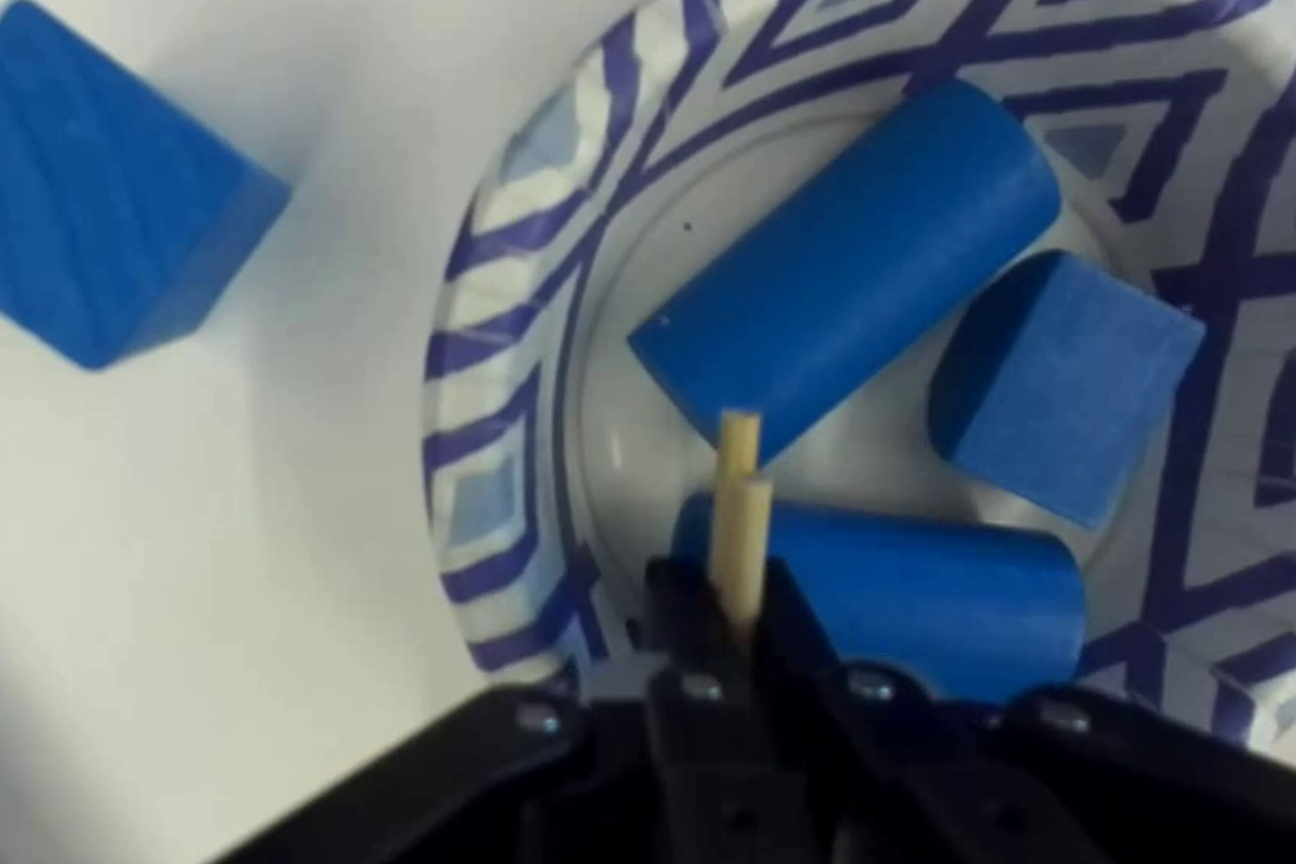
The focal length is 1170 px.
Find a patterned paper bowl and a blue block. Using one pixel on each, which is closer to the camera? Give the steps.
Patterned paper bowl: at (1205, 108), depth ≈ 16.7 cm
Blue block: at (68, 196), depth ≈ 12.7 cm
Depths: 12.7 < 16.7
Closer: blue block
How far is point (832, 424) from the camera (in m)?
0.20
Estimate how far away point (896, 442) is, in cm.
20.4
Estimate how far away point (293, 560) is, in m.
0.20
